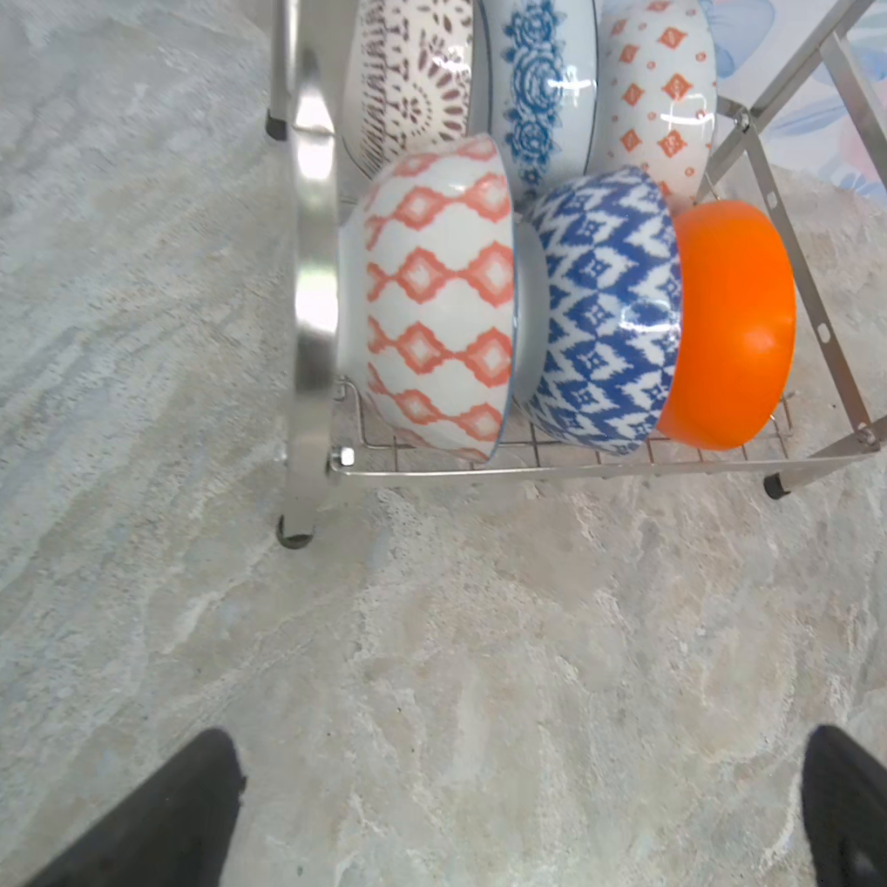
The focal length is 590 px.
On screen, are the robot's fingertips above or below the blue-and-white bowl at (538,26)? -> below
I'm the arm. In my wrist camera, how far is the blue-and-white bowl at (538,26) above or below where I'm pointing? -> 11.5 cm up
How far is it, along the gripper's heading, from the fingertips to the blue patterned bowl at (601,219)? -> around 15.6 cm
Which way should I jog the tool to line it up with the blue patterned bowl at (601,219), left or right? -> right
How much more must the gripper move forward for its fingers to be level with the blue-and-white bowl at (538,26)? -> around 22.7 cm
